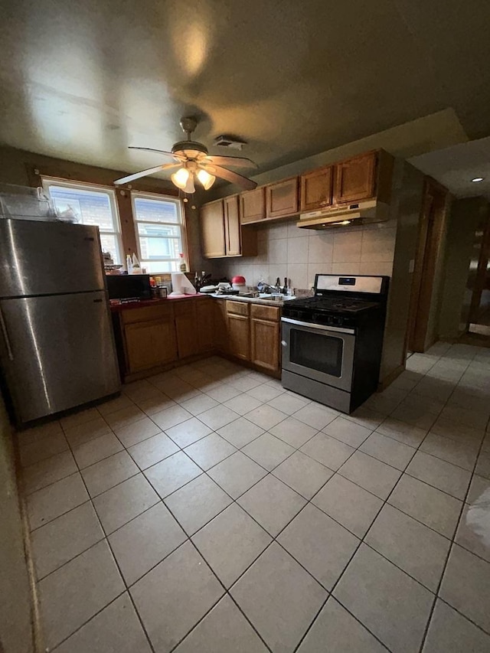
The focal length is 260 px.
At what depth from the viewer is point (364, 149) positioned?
2523 millimetres

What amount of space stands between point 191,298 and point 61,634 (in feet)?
9.47

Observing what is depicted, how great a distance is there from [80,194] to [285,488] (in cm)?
382

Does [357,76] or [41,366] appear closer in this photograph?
[357,76]

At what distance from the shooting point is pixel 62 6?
119 cm

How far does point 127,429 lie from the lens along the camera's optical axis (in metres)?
2.21

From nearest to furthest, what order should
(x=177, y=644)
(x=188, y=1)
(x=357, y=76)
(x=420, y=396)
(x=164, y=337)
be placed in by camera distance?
(x=177, y=644)
(x=188, y=1)
(x=357, y=76)
(x=420, y=396)
(x=164, y=337)

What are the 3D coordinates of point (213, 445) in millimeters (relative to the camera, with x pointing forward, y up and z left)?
(1978, -903, 240)

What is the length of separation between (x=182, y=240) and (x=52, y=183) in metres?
1.67

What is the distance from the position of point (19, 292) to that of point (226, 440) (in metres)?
1.99

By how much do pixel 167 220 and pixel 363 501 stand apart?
4.01m

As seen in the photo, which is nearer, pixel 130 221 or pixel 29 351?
pixel 29 351

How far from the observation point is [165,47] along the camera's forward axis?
1.44 metres

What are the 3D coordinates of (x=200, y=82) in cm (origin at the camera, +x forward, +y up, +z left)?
(172, 161, 29)

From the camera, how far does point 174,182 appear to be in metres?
2.36

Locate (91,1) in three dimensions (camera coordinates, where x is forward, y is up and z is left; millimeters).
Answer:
(1174, 1456, 689)

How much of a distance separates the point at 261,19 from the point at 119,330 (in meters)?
2.69

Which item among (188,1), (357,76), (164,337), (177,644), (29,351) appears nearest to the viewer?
(177,644)

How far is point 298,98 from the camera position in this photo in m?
1.89

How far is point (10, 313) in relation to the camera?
2043mm

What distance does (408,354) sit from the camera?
12.4 ft

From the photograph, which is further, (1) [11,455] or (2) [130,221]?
(2) [130,221]

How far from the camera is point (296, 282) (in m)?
3.31
